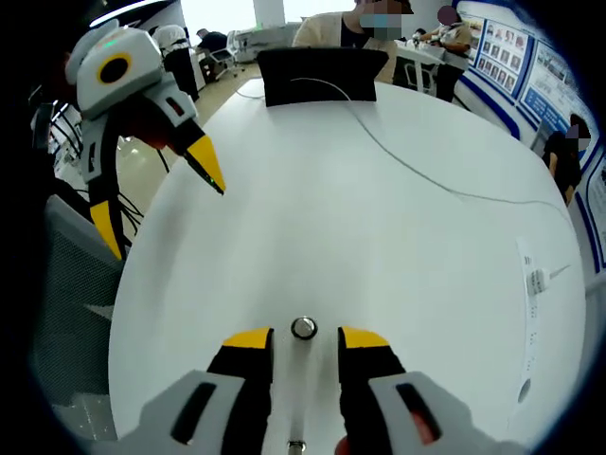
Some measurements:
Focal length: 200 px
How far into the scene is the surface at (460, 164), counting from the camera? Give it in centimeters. It's 24.3 cm away.
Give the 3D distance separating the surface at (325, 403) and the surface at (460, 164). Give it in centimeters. They're about 37.3 cm apart.
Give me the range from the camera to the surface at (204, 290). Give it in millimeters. The depth is 173 mm.
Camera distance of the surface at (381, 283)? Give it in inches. Depth: 6.7 in.
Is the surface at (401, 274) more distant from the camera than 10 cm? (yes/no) Yes.
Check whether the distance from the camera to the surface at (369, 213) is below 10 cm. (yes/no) No.
